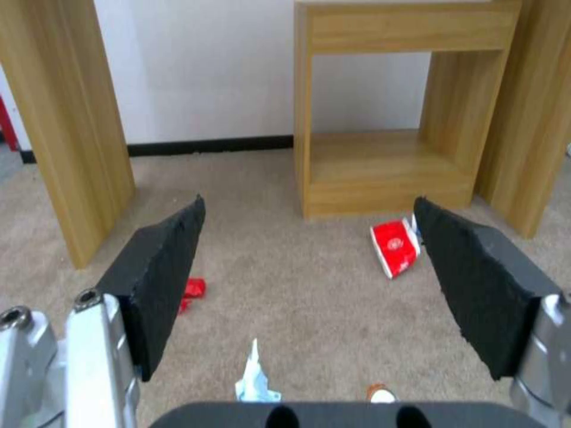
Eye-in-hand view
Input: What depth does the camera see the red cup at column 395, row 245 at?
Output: 0.782 m
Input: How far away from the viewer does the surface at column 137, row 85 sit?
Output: 1.218 m
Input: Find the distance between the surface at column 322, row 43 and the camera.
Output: 0.766 m
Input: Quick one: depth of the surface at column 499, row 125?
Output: 0.918 m
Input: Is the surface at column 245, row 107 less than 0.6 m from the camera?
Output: no
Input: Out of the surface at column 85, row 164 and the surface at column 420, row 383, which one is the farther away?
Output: the surface at column 85, row 164
